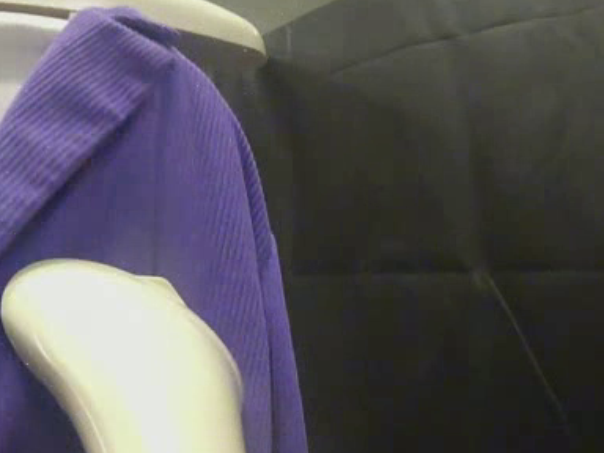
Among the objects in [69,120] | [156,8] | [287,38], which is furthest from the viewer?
[287,38]

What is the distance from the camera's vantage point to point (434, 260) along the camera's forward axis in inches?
25.17

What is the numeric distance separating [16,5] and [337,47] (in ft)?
2.307

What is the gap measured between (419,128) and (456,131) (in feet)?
0.200

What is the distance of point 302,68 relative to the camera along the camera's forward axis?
90.8cm

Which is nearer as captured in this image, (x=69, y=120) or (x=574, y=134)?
(x=69, y=120)

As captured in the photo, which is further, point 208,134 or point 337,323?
point 337,323

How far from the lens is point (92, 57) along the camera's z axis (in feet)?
0.656

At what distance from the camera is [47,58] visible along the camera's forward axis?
0.192 metres

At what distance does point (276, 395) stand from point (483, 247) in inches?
17.69

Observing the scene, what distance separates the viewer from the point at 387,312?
2.179 feet

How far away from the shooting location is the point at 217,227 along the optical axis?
0.222 metres

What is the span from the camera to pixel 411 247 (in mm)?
668

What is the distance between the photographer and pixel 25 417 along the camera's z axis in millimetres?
143

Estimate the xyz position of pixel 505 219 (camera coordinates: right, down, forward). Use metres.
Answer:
(0.244, -0.021, 0.589)

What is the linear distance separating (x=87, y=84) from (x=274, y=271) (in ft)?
0.429

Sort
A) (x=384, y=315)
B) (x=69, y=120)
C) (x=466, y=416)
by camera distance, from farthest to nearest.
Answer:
(x=384, y=315) > (x=466, y=416) > (x=69, y=120)

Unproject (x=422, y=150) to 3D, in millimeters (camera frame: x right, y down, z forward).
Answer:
(167, -124, 694)

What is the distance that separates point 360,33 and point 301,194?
34.1 cm

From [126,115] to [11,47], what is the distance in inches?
2.92

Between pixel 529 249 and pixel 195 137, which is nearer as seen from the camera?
pixel 195 137

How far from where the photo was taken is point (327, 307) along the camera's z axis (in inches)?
28.79

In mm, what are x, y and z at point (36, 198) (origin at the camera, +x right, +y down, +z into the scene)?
(-91, -15, 165)
